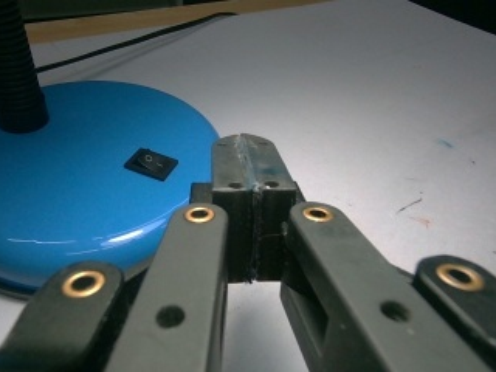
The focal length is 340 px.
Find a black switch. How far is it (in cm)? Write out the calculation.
Position in the image: (149, 163)
Opposite edges: (131, 156), (171, 171)
Size in pixels = sqrt((171 - 131)^2 + (171 - 156)^2) = 43 px
Actual size ≈ 2.1 cm
Depth = focal length * actual size / size in pixels = 340 * 2.1 / 43 = 16.6 cm
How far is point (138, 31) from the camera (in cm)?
33.1
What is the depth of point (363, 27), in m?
0.418
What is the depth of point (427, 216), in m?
0.195
